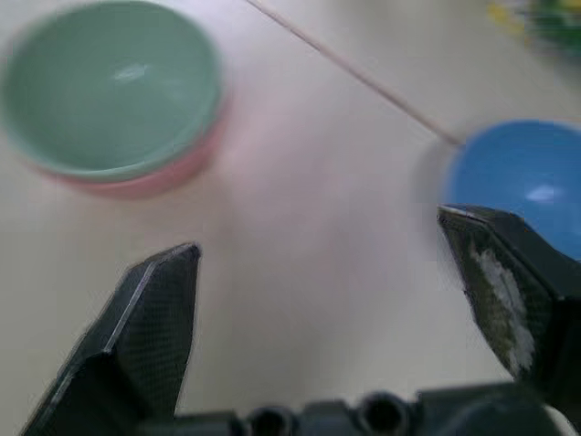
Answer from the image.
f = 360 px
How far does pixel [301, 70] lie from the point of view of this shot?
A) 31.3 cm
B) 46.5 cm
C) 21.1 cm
A
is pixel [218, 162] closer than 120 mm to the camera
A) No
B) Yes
A
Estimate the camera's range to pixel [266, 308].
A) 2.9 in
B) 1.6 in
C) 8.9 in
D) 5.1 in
C
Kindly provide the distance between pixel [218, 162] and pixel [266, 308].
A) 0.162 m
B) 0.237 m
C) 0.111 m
C
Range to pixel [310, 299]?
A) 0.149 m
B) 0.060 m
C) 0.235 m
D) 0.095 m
C
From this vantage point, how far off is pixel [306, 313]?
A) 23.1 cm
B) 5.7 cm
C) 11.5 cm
A
